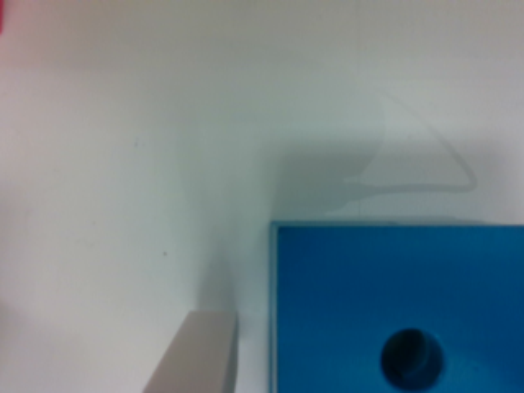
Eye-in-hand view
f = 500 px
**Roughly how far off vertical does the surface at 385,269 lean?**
89°.

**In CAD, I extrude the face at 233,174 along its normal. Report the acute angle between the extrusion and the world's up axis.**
0°.

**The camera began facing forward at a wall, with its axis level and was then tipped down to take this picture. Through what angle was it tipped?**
87°.

